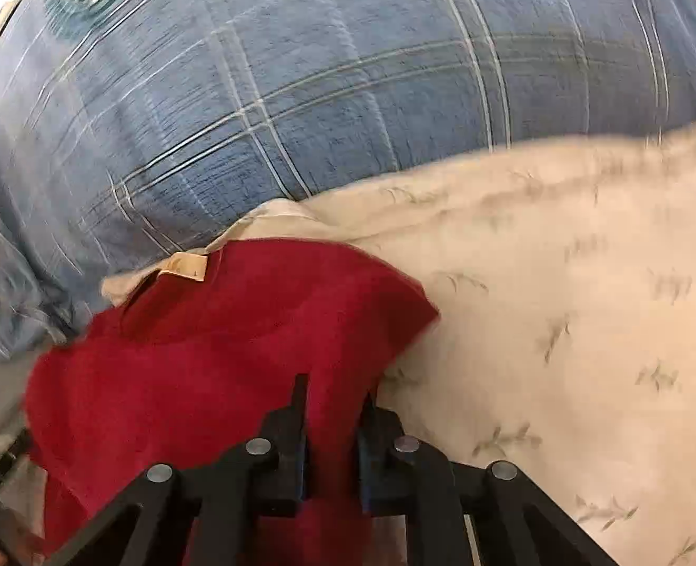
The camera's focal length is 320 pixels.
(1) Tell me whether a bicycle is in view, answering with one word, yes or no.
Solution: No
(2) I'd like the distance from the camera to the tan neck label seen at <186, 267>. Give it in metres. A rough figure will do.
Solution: 0.21 meters.
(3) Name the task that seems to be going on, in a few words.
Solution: Handling a garment
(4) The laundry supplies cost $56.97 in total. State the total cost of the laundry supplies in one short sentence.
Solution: The laundry supplies cost $56.97 in total.
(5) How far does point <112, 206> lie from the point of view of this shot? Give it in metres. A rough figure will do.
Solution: 0.24 meters.
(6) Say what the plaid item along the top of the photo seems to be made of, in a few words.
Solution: Woven fabric
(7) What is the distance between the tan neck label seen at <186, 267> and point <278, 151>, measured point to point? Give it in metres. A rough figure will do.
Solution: 0.10 meters.
